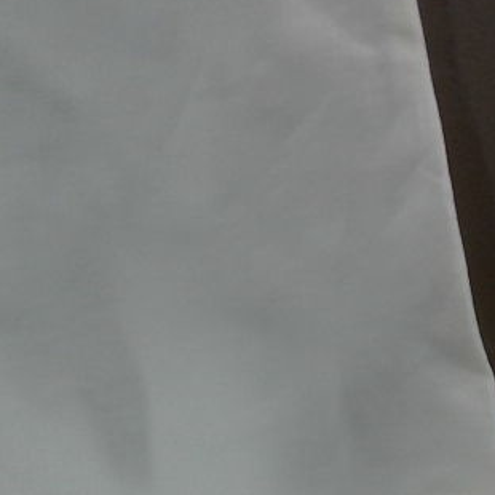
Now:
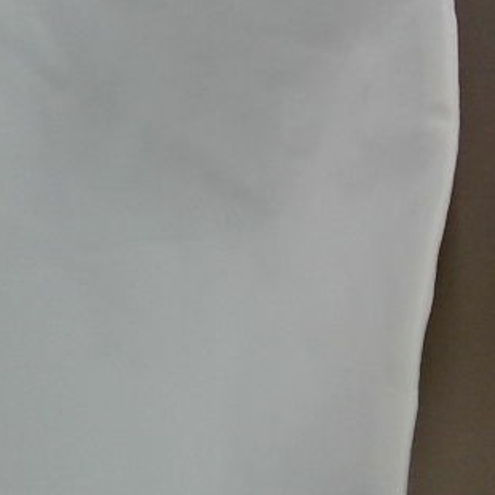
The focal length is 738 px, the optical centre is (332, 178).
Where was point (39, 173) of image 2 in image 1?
out of view
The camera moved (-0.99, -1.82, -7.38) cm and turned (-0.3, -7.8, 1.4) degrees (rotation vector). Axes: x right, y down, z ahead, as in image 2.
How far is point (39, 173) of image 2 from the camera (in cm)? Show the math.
Match in image 1: out of view, so can't triangulate
Depth ≈ 27.4 cm
